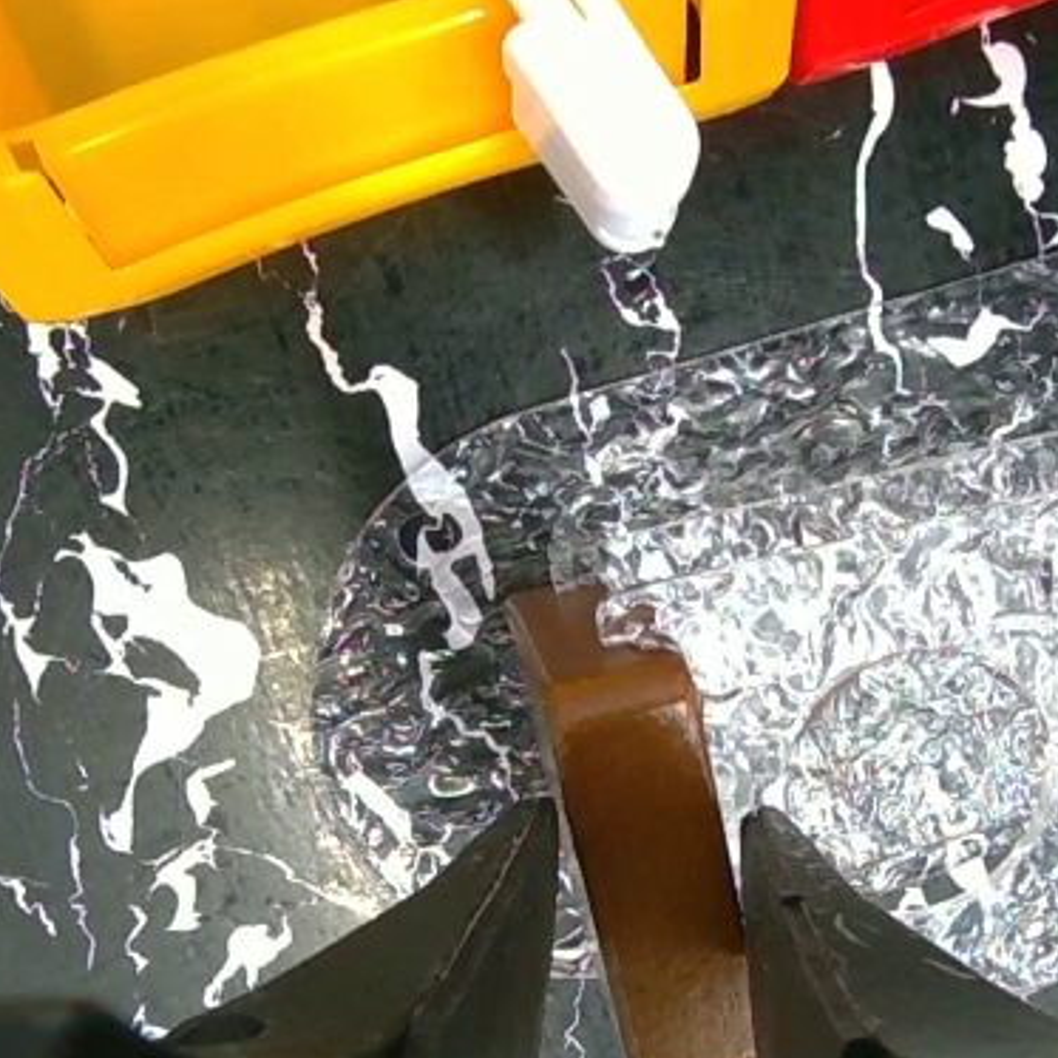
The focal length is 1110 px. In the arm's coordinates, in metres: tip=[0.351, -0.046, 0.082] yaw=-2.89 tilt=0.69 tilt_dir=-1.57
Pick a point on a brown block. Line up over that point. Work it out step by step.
Brown block: at (619, 724)
Spot straight below the gripper: (645, 828)
Offset right in the image ≈ -0.005 m
Offset up in the image ≈ 0.017 m
Image right, in the arm's axes = (cos(yaw), sin(yaw)) = (cos(-2.89), sin(-2.89)) = (-0.969, -0.249)
Image up, in the arm's axes = (-sin(yaw), cos(yaw)) = (0.249, -0.969)
Move = offset right * image right + offset up * image up = -0.005 * (-0.969, -0.249) + 0.017 * (0.249, -0.969) = (0.009, -0.015) m
Goal = tip + move = (0.351, -0.046) + (0.009, -0.015) = (0.360, -0.061) m
Distance to move = sqrt(0.009^2 + (-0.015)^2) = 0.017 m
Lined up before moving (within 0.02 m)? 0.017 < 0.02, so yes
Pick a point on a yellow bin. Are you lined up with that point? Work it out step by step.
Yellow bin: at (109, 148)
Spot straight below the gripper: (645, 828)
Offset right in the image ≈ -0.066 m
Offset up in the image ≈ 0.088 m
Image right, in the arm's axes = (cos(yaw), sin(yaw)) = (cos(-2.89), sin(-2.89)) = (-0.969, -0.249)
Image up, in the arm's axes = (-sin(yaw), cos(yaw)) = (0.249, -0.969)
Move = offset right * image right + offset up * image up = -0.066 * (-0.969, -0.249) + 0.088 * (0.249, -0.969) = (0.086, -0.069) m
Goal = tip + move = (0.351, -0.046) + (0.086, -0.069) = (0.437, -0.115) m
Distance to move = sqrt(0.086^2 + (-0.069)^2) = 0.110 m
Lined up (within 0.02 m)? 0.110 >= 0.02, so no
